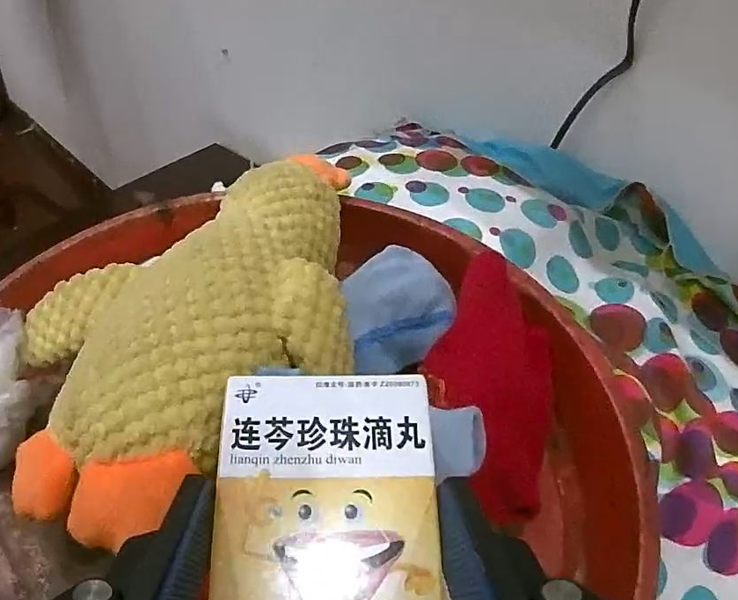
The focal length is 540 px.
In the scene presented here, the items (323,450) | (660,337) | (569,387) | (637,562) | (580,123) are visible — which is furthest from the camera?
(580,123)

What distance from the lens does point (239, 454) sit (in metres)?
0.115

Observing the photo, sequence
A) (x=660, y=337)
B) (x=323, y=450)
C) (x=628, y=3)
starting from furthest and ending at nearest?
(x=628, y=3) → (x=660, y=337) → (x=323, y=450)

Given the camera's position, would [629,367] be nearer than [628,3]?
Yes

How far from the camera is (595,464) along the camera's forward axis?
188 millimetres

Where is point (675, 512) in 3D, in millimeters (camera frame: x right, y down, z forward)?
(136, 88, 197)

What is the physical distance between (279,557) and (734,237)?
38.8cm

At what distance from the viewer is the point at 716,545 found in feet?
0.603

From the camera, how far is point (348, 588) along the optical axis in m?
0.098

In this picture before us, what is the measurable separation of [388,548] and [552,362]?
0.452 ft

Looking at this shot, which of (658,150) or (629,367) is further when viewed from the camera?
(658,150)

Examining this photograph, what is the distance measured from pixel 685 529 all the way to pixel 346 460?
174 millimetres

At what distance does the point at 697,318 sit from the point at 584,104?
0.203m

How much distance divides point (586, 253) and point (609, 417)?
0.140 meters

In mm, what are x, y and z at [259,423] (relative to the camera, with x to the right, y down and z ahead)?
(-25, 28, 120)

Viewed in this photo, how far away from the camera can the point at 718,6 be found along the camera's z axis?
0.902 feet

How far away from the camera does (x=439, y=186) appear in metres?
0.332

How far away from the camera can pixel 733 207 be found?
0.330m

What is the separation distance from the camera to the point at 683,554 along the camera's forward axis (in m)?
0.183

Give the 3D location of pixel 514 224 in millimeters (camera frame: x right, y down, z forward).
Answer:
(84, -44, 306)

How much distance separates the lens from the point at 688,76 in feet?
1.053

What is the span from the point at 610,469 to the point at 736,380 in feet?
0.452

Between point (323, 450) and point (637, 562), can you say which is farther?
point (637, 562)
